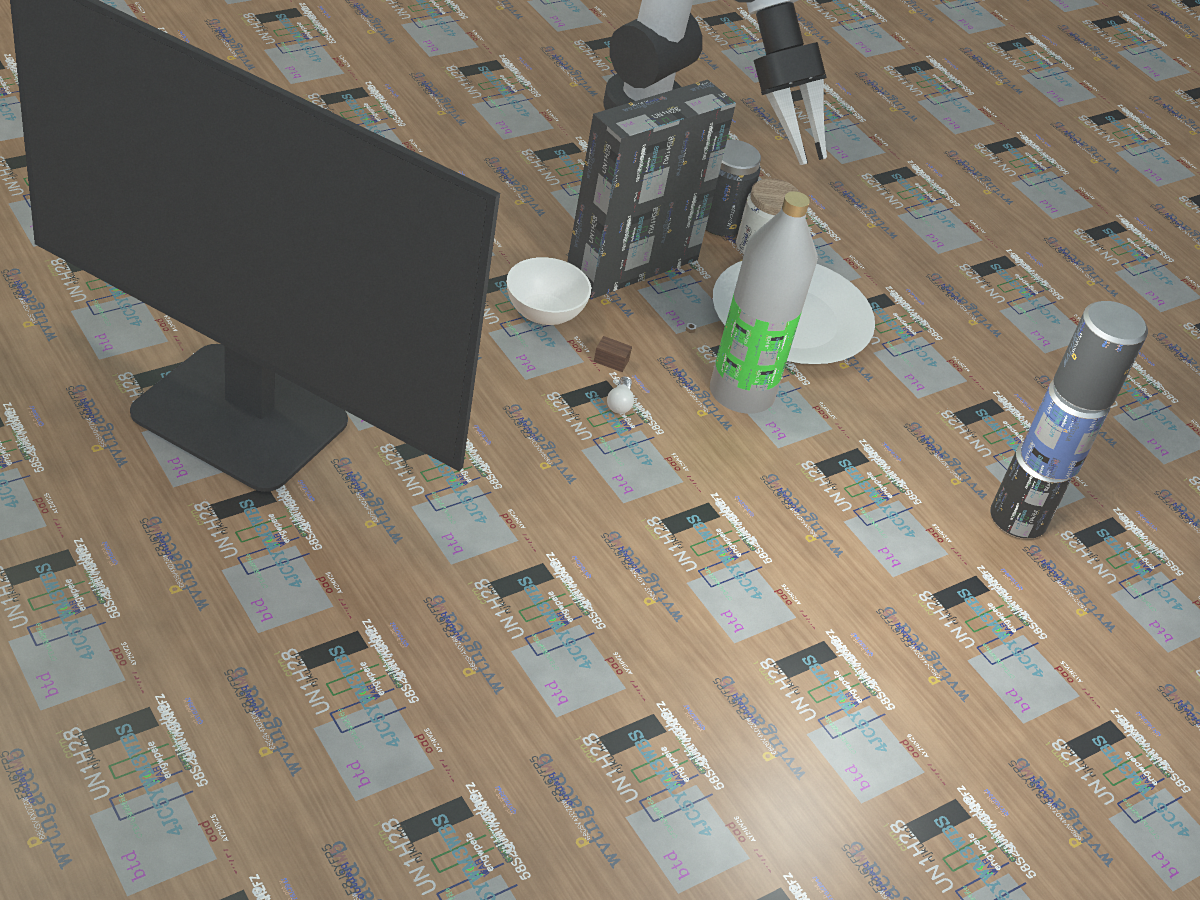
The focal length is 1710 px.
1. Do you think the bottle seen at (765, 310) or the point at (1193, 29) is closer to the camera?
the bottle seen at (765, 310)
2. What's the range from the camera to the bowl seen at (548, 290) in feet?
7.6 feet
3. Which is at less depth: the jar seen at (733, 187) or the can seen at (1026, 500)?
the can
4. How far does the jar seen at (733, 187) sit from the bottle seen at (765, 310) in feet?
1.2 feet
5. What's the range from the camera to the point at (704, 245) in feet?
8.0 feet
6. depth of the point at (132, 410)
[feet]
6.7 feet
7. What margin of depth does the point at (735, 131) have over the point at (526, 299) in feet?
1.2 feet
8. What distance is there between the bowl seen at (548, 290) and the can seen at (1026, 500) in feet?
2.3 feet
